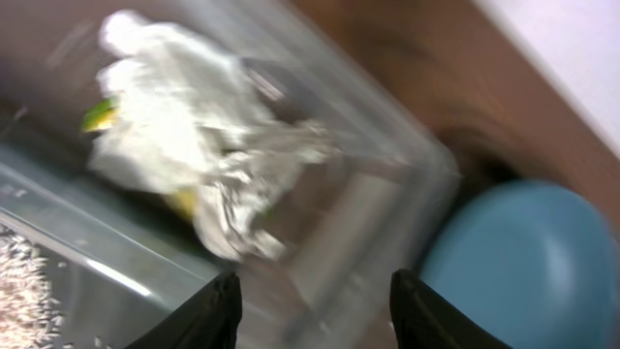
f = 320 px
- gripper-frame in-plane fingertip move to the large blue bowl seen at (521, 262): Right by 21 cm / down by 14 cm.
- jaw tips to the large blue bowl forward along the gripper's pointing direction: 17 cm.
